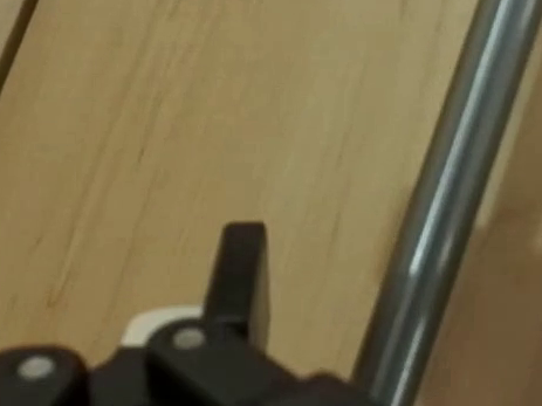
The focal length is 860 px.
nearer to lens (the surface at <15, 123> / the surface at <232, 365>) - the surface at <232, 365>
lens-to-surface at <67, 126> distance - 42.0cm
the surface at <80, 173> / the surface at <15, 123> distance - 4.0cm
